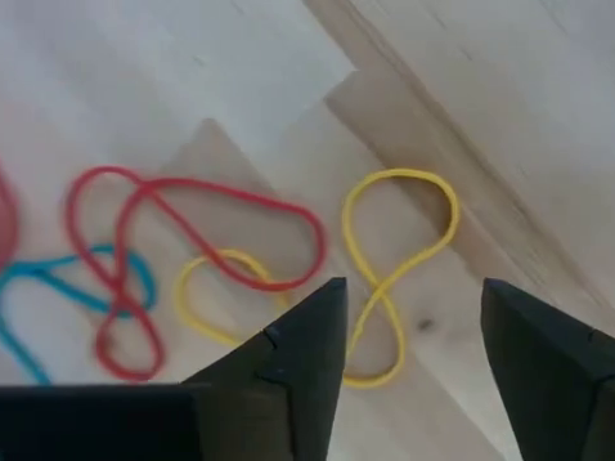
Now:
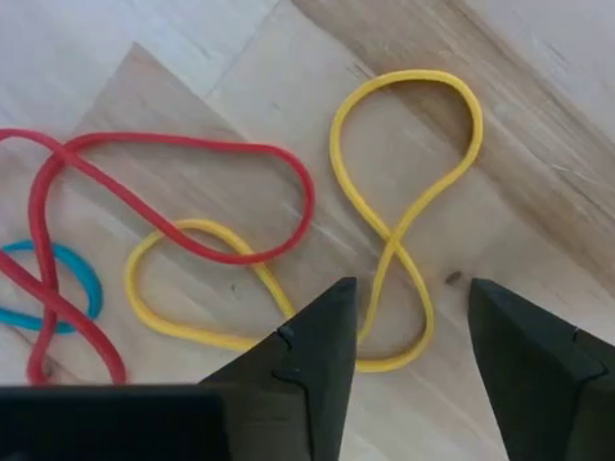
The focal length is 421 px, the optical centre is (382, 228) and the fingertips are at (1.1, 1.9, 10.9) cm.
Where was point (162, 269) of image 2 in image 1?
[205, 284]
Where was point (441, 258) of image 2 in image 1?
[416, 308]
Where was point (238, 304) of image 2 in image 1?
[256, 319]
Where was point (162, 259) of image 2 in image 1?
[207, 277]
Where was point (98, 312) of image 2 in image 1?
[151, 306]
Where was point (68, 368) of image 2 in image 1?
[121, 345]
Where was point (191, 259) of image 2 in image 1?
[227, 280]
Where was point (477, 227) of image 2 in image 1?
[446, 289]
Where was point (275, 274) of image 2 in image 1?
[289, 302]
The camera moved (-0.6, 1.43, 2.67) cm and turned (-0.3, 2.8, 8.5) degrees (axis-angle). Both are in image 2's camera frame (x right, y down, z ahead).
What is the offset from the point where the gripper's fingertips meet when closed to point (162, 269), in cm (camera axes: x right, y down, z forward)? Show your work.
In image 1: (205, 284)
Lens distortion: small
With the camera's turn undone = (205, 284) rotated by (0.3, -2.8, -8.5) degrees = (191, 311)
Disparity in y = 311 - 269 = 42 px
Pixels from centre = 311 - 228 = 83 px
Depth = (focal length · move down - pixels from centre · move ahead) / disparity = (421 · 1.43 - 83 · 2.67) / 42 = (602.03 - 221.61) / 42 = 380.42 / 42 = 9.1 cm
Right of the camera = (x - centre x) · depth / focal length = (162 - 382) · 9.1 / 421 = -4.8 cm
Down from the camera = (y - centre y) · depth / focal length = (269 - 228) · 9.1 / 421 = 0.9 cm
From the fingertips = (right, down, depth) - fingertips = (-4.8, 0.9, 9.1) - (1.1, 1.9, 10.9) = (-5.9, -1.0, -1.8) cm
If I closed now, would that point be between the fingertips? no
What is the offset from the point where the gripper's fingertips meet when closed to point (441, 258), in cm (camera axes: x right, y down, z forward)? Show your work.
In image 1: (416, 308)
Lens distortion: small
With the camera's turn undone = (416, 308) rotated by (0.3, -2.8, -8.5) degrees = (407, 301)
Disparity in y = 301 - 258 = 43 px
Pixels from centre = 301 - 228 = 73 px
Depth = (focal length · move down - pixels from centre · move ahead) / disparity = (421 · 1.43 - 73 · 2.67) / 43 = (602.03 - 194.91) / 43 = 407.12 / 43 = 9.5 cm
Right of the camera = (x - centre x) · depth / focal length = (441 - 382) · 9.5 / 421 = 1.3 cm
Down from the camera = (y - centre y) · depth / focal length = (258 - 228) · 9.5 / 421 = 0.7 cm
From the fingertips = (right, down, depth) - fingertips = (1.3, 0.7, 9.5) - (1.1, 1.9, 10.9) = (0.2, -1.2, -1.4) cm
If I closed now, would that point be between the fingertips? maybe
